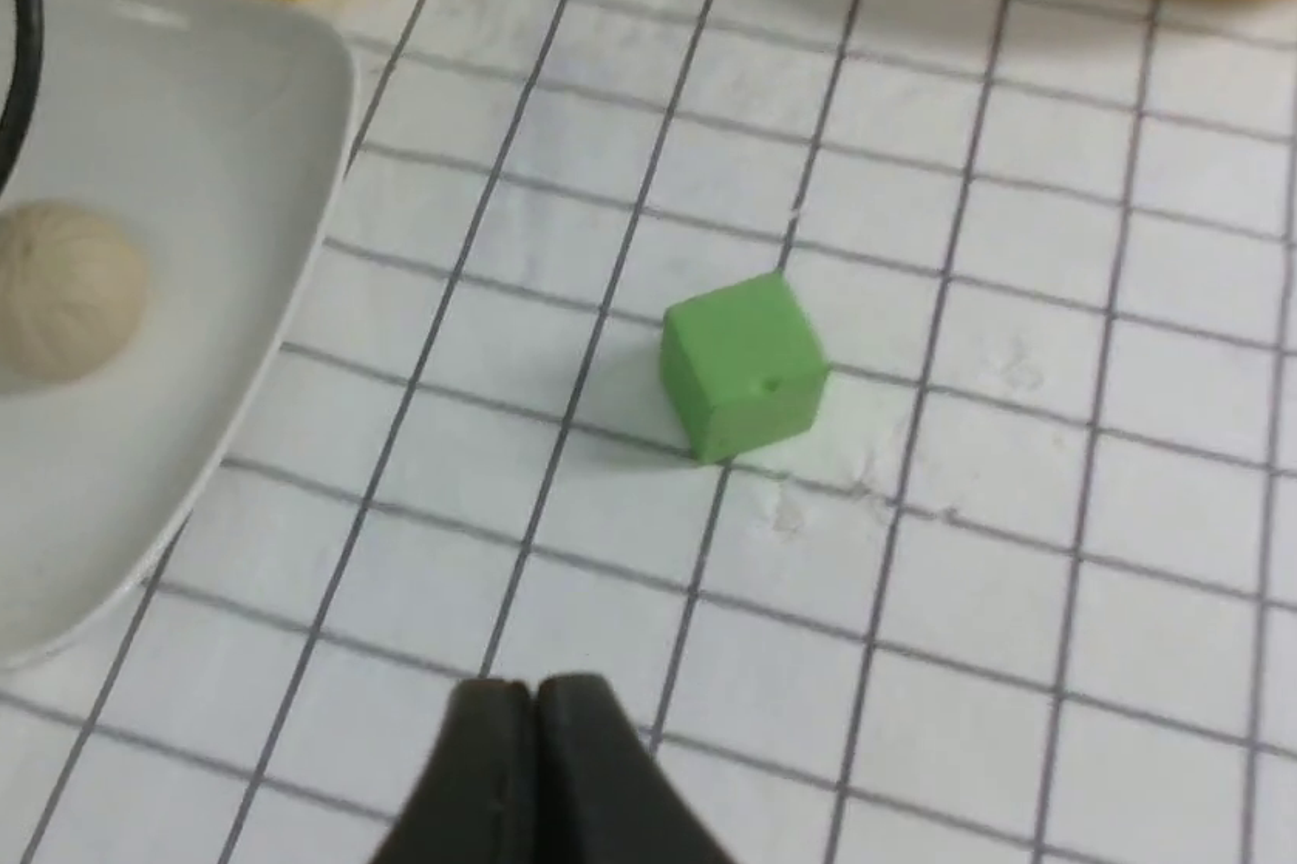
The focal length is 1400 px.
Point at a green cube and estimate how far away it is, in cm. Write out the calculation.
Location: (745, 368)
Endpoints: (716, 291), (769, 443)
Span in pixels = √((769 - 716)² + (443 - 291)²) = 161 px
True span ≈ 4.6 cm
Distance from the camera = focal length × true span / span in pixels = 1400 × 4.6 / 161 = 40.0 cm
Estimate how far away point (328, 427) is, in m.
0.41
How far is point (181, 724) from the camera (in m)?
0.37
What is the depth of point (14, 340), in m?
0.39
